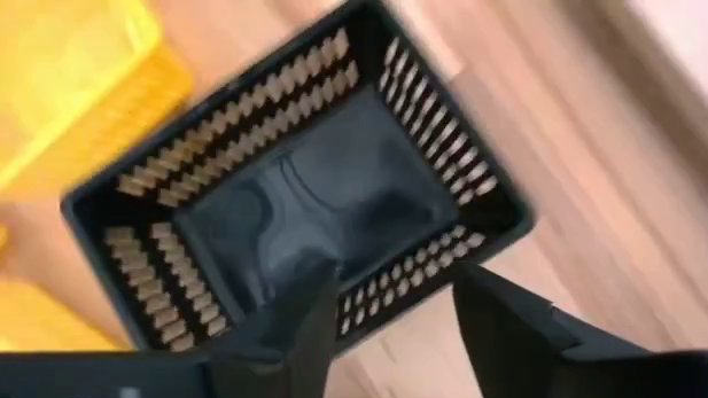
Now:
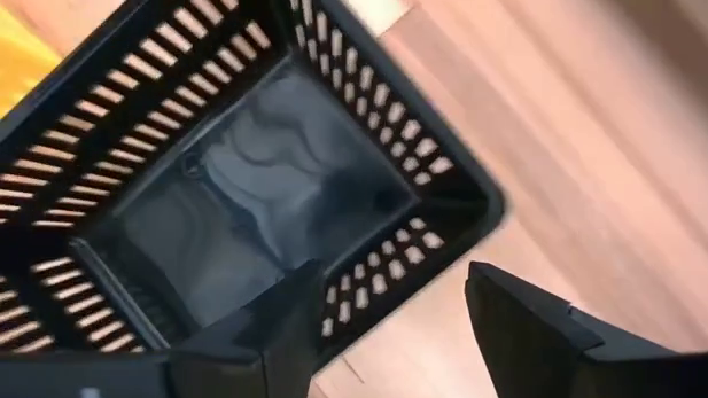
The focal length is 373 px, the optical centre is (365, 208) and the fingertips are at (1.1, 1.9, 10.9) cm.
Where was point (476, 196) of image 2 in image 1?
[510, 212]
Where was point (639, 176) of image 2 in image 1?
[634, 214]
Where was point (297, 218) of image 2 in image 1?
[355, 218]
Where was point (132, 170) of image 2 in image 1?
[231, 167]
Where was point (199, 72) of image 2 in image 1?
[304, 99]
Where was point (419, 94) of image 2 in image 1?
[478, 129]
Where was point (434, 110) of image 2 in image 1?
[491, 144]
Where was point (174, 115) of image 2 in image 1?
[276, 130]
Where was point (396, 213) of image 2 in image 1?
[438, 223]
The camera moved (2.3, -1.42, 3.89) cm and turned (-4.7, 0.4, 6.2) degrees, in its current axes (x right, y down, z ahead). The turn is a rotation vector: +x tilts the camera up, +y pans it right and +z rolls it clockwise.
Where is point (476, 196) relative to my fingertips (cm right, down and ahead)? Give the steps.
Match in image 1: (510, 212)
Lens distortion: small
With the camera's turn undone = (510, 212) rotated by (4.7, -0.4, -6.2) degrees = (506, 166)
Parallax in x = 506 - 476 = 30 px
Pixels from centre = 506 - 365 = 141 px
Depth = (focal length * move right - pixels from centre * move ahead) / parallax = (373 * 2.3 - 141 * 3.89) / 30 = (857.9 - 548.49) / 30 = 309.41 / 30 = 10.3 cm
Right of the camera = (x - centre x) * depth / focal length = (476 - 365) * 10.3 / 373 = 3.1 cm
Down from the camera = (y - centre y) * depth / focal length = (196 - 208) * 10.3 / 373 = -0.3 cm
Offset = (right, down, depth) - fingertips = (3.1, -0.3, 10.3) - (1.1, 1.9, 10.9) = (2.0, -2.2, -0.6) cm
Between the fingers? no
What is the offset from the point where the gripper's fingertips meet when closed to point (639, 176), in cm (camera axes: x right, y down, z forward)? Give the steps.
Match in image 1: (634, 214)
Lens distortion: small
With the camera's turn undone = (634, 214) rotated by (4.7, -0.4, -6.2) degrees = (629, 154)
Parallax in y = 154 - 176 = -22 px
Pixels from centre = 154 - 208 = -54 px
Depth = (focal length * move down - pixels from centre * move ahead) / parallax = (373 * (-1.42) - (-54) * 3.89) / (-22) = (-529.66 - (-210.06)) / (-22) = -319.6 / (-22) = 14.5 cm
Right of the camera ≈ 10.8 cm
Down from the camera ≈ -1.3 cm
Offset = (right, down, depth) - fingertips = (10.8, -1.3, 14.5) - (1.1, 1.9, 10.9) = (9.7, -3.2, 3.6) cm
Between the fingers? no
